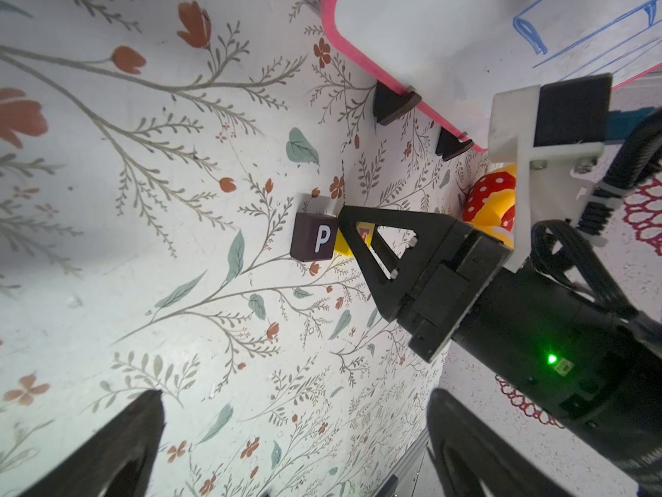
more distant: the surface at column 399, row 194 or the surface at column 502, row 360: the surface at column 399, row 194
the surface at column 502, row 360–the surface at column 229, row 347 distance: 15.3 cm
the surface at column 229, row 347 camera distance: 17.1 cm
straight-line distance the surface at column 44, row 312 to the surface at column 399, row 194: 26.6 cm
